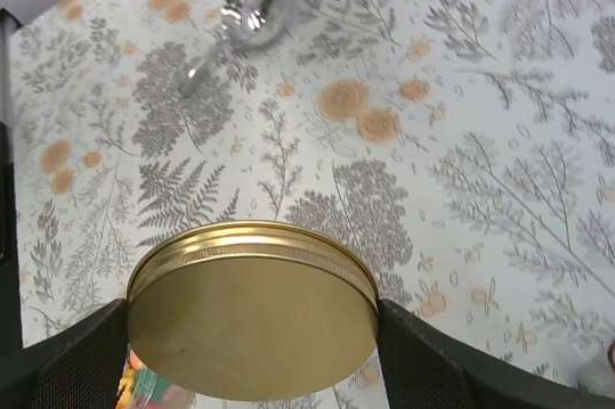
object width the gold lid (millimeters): 73
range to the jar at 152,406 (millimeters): 279
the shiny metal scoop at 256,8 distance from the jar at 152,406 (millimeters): 331
